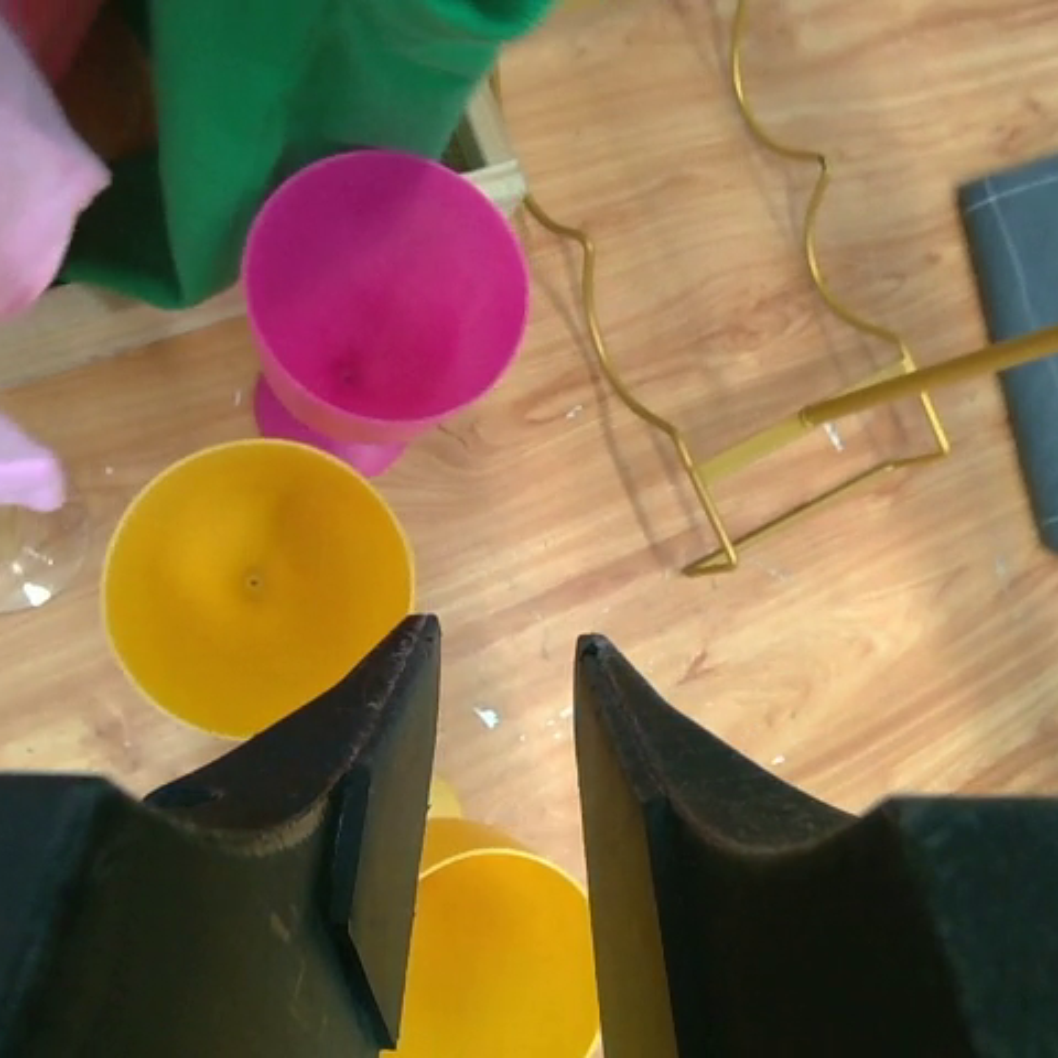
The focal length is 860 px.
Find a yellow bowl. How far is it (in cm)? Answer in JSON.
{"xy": [256, 574], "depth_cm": 34.2}
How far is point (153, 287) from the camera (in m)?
0.300
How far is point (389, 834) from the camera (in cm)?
9.5
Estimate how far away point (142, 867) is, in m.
0.039
